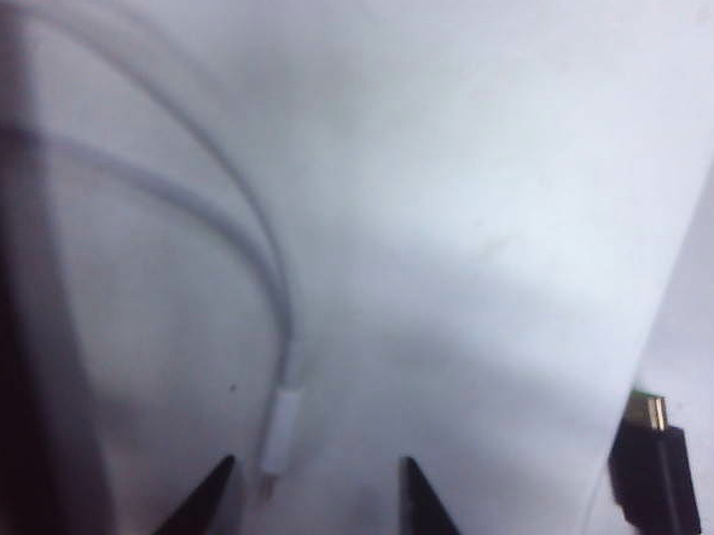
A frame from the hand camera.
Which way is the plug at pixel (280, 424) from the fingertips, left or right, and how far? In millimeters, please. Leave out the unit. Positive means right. -12
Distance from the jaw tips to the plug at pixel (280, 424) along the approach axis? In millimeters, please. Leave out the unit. 26
